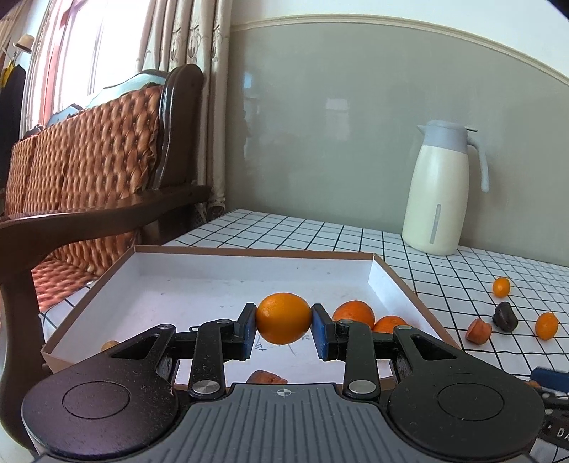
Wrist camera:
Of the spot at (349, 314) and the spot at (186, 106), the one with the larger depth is the spot at (186, 106).
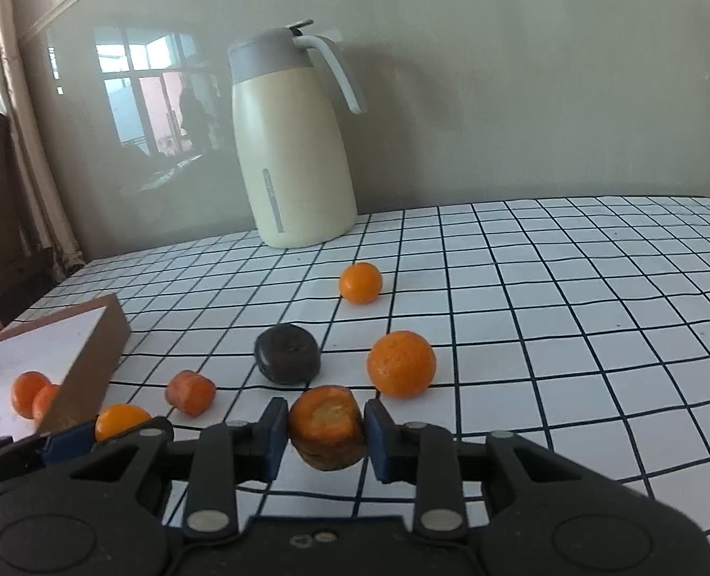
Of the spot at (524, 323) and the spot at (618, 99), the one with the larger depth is the spot at (618, 99).
